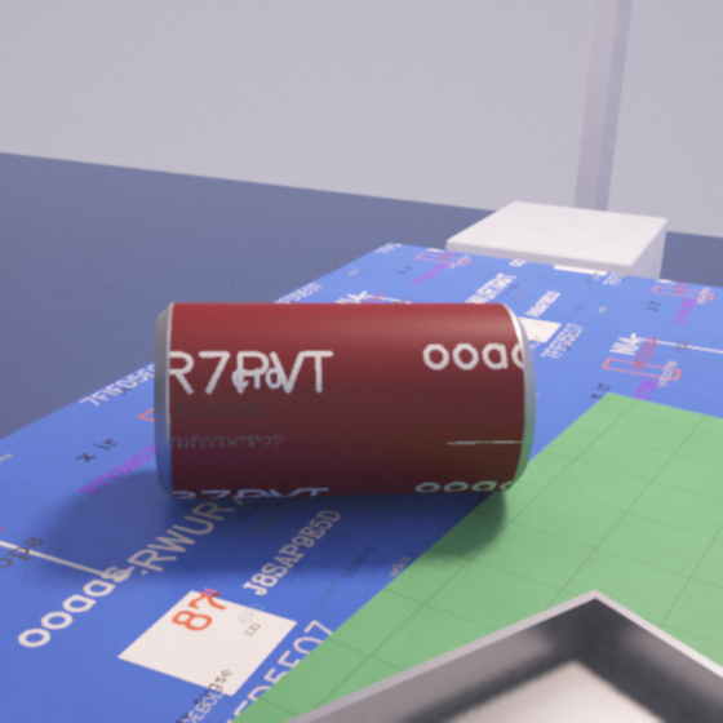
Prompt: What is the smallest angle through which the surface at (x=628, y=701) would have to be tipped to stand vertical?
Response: About 90 degrees

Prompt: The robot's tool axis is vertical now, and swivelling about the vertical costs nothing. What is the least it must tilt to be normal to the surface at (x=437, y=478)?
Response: About 57 degrees

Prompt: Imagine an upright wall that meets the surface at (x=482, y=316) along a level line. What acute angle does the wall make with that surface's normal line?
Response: About 13 degrees

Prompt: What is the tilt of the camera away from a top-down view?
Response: About 70 degrees

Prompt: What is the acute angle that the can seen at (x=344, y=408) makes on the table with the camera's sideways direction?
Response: About 7 degrees

